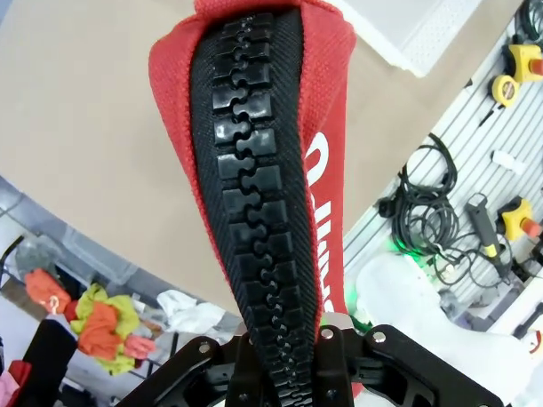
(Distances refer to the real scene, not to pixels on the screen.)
Point <333, 227> and point <416, 59> sit about 0.271 metres from each other.
Comparing point <498, 349> with point <268, 401>, the object at greater depth is point <498, 349>.
Seen from the camera, point <416, 59> lies at a depth of 0.322 metres.
Measured from the camera, point <333, 227> is 0.169 metres away.
Checking point <313, 293> against point <43, 58>, the farther from the camera turns out to be point <43, 58>.
